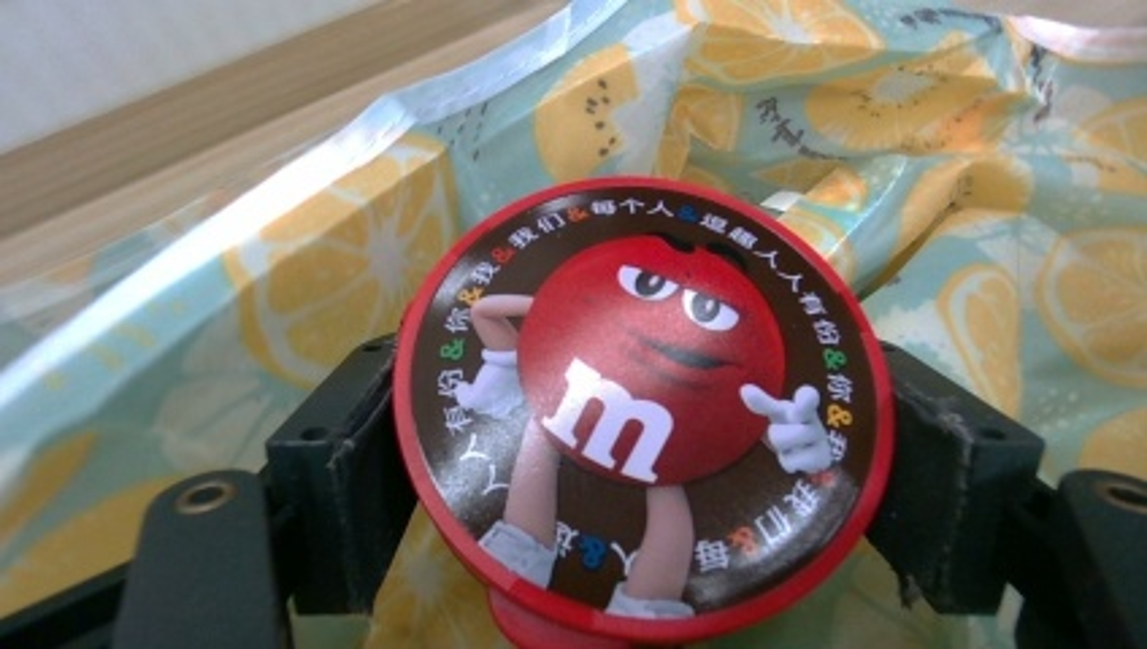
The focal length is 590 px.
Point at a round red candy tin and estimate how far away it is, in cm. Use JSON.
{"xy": [642, 396], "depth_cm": 6.3}
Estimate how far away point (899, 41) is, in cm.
12.6
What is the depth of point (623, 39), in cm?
10.7
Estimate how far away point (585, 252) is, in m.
0.071
